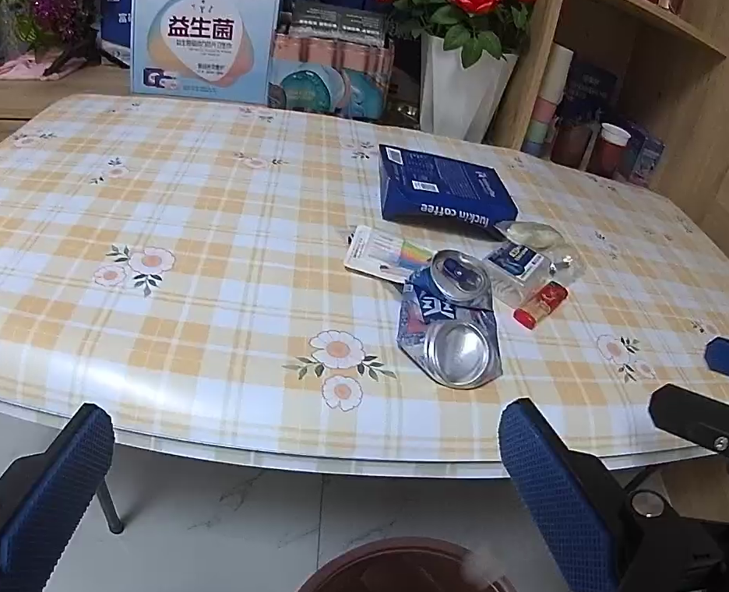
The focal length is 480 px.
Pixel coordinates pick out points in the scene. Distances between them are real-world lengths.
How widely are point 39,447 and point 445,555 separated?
2.221 feet

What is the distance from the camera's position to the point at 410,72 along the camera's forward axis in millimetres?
948

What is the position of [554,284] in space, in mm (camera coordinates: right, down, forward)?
(193, -9, 460)

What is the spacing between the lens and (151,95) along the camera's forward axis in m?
0.786

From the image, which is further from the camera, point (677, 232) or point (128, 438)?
point (677, 232)

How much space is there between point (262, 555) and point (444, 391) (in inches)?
19.96

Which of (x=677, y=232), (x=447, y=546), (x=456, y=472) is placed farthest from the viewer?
(x=677, y=232)

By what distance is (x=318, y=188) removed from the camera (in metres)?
0.528

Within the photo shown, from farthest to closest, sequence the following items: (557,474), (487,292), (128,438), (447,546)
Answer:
(447,546) > (487,292) > (128,438) > (557,474)

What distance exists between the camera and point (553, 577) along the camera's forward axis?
2.317 ft

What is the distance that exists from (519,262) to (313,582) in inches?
14.54

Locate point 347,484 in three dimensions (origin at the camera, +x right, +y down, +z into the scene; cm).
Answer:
(-2.2, 32.7, 78.9)

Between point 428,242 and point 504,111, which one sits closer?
point 428,242

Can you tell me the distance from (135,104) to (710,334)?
0.877m

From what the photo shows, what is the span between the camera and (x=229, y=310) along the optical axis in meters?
0.348

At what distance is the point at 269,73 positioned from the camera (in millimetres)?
721

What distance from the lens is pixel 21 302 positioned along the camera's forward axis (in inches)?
11.59

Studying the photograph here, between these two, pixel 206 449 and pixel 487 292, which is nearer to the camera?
pixel 206 449

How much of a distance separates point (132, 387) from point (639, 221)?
75.8 cm

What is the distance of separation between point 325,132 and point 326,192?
0.643ft

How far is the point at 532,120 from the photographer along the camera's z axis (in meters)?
0.809

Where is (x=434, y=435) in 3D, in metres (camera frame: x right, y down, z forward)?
(0.049, 0.093, 0.311)

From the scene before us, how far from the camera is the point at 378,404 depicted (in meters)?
0.313
